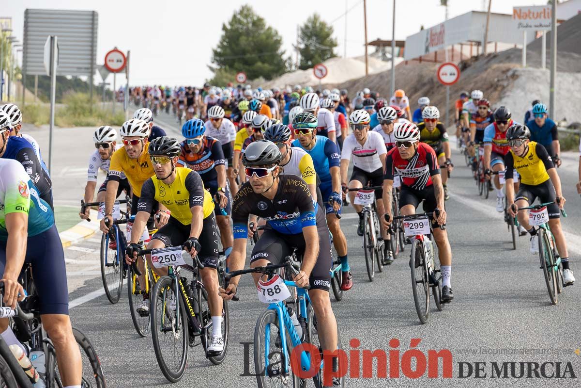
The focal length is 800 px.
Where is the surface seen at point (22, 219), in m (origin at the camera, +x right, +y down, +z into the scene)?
(-1.44, 0.14, 4.30)

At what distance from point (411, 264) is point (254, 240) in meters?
1.86

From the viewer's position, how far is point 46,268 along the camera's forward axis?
15.4 feet

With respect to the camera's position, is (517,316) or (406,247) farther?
(406,247)

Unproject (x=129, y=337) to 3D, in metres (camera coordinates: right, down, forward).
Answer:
(-1.53, 1.36, 7.58)

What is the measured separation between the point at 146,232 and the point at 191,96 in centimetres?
3168

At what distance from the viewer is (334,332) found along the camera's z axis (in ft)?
18.1

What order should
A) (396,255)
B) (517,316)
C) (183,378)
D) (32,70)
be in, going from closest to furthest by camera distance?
(183,378) → (517,316) → (396,255) → (32,70)

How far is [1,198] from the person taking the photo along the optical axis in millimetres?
4391

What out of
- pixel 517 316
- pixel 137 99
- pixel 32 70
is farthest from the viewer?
pixel 137 99

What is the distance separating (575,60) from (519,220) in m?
49.2

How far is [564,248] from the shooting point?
9.17m

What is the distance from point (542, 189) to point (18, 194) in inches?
274

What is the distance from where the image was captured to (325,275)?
5723mm

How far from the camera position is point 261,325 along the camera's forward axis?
16.2ft

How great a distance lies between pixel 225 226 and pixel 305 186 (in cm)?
454

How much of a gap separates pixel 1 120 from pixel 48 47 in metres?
9.81

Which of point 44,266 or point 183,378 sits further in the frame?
point 183,378

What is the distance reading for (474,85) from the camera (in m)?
51.4

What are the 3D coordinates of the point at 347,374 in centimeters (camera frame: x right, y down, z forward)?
(46, 145, 645)

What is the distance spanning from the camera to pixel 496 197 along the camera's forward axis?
1806 centimetres

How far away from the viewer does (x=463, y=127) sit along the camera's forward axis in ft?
77.7

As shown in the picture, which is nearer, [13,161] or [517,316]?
[13,161]
